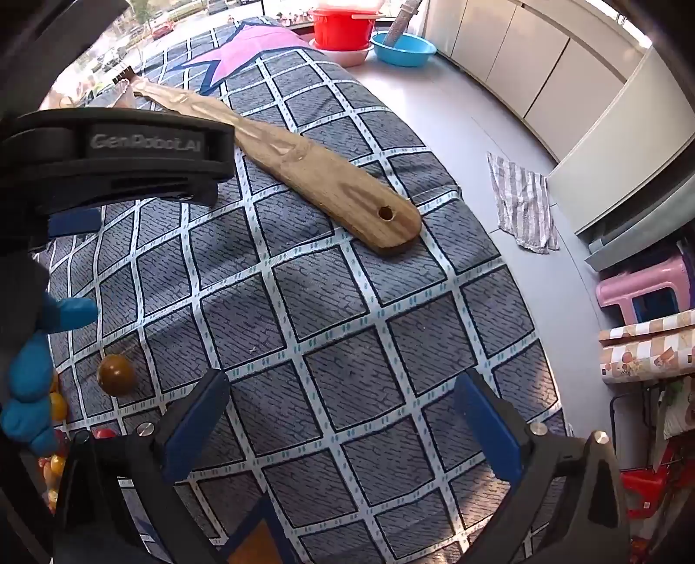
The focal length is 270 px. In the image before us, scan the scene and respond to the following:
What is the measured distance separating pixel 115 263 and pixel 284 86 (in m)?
0.206

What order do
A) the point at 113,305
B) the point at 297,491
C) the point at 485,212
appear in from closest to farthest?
the point at 297,491
the point at 113,305
the point at 485,212

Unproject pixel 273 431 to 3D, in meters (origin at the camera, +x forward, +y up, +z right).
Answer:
(0.123, -0.070, -0.035)

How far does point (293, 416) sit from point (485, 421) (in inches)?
3.59

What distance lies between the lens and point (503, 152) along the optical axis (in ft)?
2.871

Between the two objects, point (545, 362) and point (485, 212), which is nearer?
point (545, 362)

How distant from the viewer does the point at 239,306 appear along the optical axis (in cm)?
13.9

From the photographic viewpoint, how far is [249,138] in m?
0.161

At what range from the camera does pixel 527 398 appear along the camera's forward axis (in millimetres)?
123

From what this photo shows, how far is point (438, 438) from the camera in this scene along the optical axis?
12.2cm

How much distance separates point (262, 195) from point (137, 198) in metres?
0.092

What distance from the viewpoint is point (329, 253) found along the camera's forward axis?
146 mm

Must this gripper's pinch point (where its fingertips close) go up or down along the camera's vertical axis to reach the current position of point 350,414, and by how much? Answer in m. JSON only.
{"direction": "down", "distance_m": 0.023}

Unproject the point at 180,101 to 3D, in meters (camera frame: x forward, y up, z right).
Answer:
(0.181, 0.199, -0.165)

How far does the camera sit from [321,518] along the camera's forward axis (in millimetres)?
110

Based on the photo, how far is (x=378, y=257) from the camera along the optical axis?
0.478 feet

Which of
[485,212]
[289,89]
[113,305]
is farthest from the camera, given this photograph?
[485,212]

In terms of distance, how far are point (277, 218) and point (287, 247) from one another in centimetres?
2.1

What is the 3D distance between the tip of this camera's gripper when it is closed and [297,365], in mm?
24

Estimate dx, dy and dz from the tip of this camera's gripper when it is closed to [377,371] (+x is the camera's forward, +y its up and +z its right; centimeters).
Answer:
(0.2, -0.2, 1.7)

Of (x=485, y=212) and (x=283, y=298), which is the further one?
(x=485, y=212)

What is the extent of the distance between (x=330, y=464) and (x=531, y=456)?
10.0 centimetres

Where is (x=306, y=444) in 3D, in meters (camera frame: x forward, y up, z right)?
(0.122, -0.076, -0.018)

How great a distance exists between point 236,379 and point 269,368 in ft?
0.066

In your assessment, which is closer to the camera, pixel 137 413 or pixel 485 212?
pixel 137 413

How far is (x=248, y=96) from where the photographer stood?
7.28 inches

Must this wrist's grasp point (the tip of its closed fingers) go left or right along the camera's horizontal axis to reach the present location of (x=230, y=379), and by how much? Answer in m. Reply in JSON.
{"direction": "left", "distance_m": 0.060}
